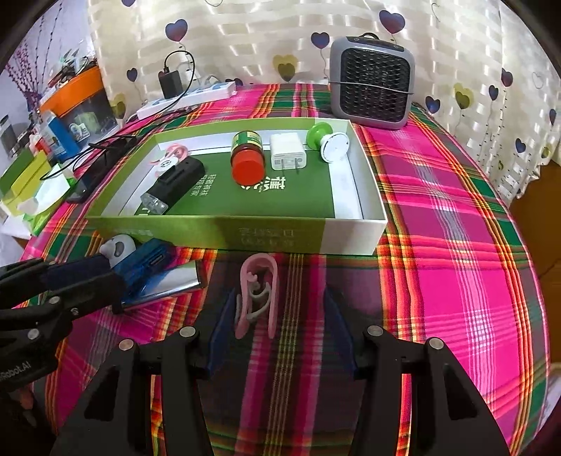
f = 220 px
- In cm, what is the displacement from the camera's optical center to the grey mini heater? Use the axes x right, y down, z forward.
= 12.2, -18.9, 21.0
- Report the vector from the camera to the pink clip as three numbers in cm, with axes x right, y down, z forward.
= -1.2, 3.6, 12.6
- Give the 3D coordinates of the black flashlight relative to the camera origin, in cm, with the axis convention x right, y down, z forward.
= -9.4, -4.4, 17.4
- where is the white charger plug relative to the camera? answer as x, y, z in cm, using x right, y down, z forward.
= 0.8, -7.6, 18.6
